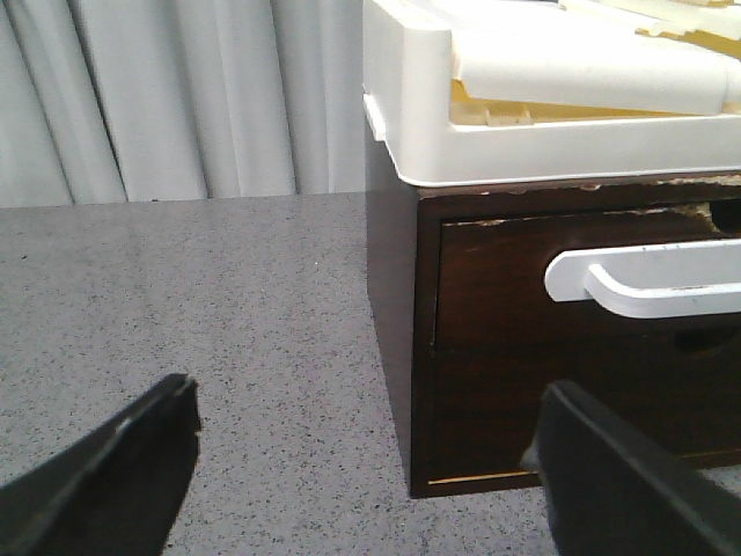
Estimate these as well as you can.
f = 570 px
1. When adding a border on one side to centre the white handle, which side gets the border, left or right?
right
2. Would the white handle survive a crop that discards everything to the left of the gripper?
yes
